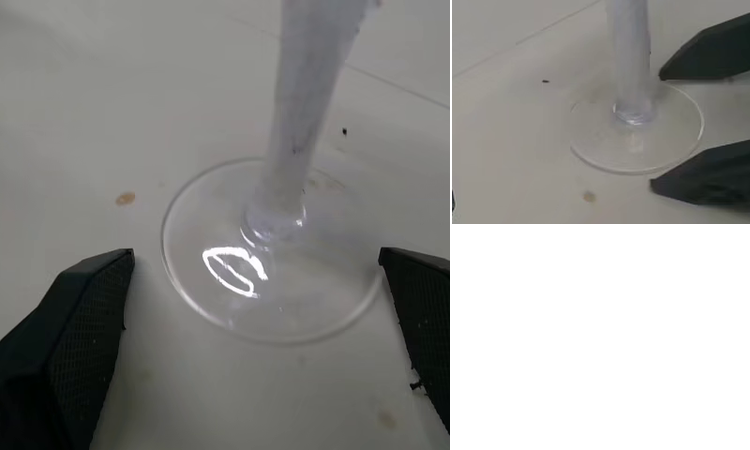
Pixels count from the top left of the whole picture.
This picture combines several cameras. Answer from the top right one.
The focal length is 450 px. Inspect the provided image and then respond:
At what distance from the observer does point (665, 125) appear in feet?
0.704

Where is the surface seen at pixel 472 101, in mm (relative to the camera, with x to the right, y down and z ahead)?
(-71, -5, 243)

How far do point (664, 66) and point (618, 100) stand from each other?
39 millimetres

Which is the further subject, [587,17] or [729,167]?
[587,17]

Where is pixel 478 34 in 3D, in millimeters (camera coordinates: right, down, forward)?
(-79, -50, 293)

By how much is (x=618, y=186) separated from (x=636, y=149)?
22mm

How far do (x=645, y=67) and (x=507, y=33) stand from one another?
12.1cm

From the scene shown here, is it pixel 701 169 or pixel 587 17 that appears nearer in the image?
pixel 701 169

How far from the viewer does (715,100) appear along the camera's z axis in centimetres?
22.4

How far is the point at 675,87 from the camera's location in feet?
0.770

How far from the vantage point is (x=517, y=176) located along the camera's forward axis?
0.200 metres

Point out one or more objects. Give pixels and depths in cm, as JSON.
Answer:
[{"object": "stem", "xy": [628, 34], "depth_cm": 18.9}]

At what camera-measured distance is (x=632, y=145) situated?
0.679 feet

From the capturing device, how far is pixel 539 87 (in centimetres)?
24.6

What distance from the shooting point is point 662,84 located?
0.238 meters

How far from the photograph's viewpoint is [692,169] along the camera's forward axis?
0.176 metres
